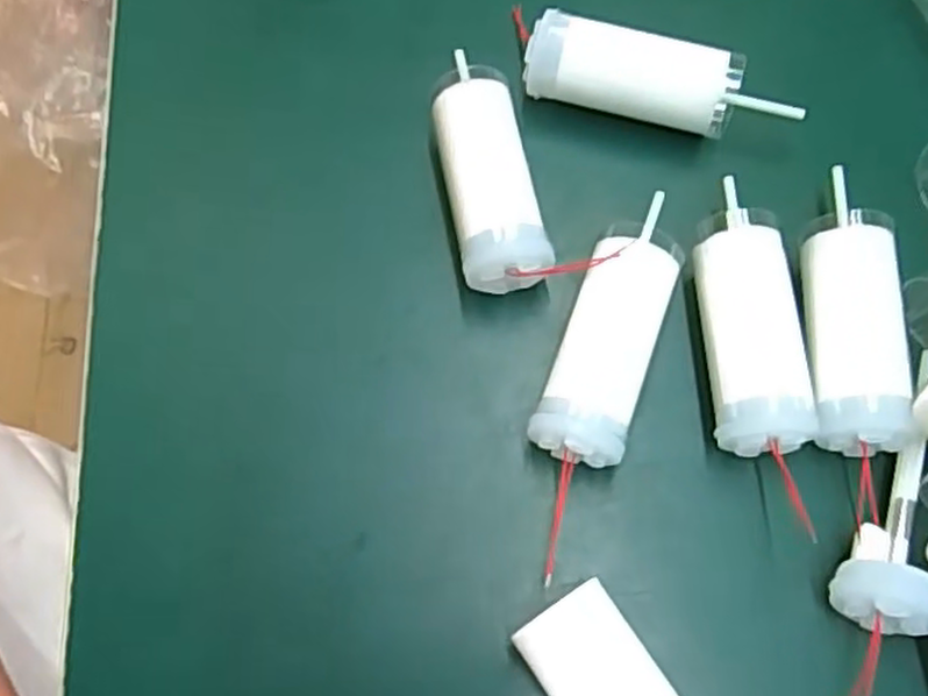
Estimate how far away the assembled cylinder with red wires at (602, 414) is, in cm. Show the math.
Endpoints: (664, 194), (547, 552)
Physical span ≈ 8.3 cm
Apparent span = sqrt((664 - 547)^2 + (552 - 194)^2) = 377 px
Focal length ≈ 860 px
Depth = focal length * physical span / apparent span = 860 * 8.3 / 377 = 18.9 cm
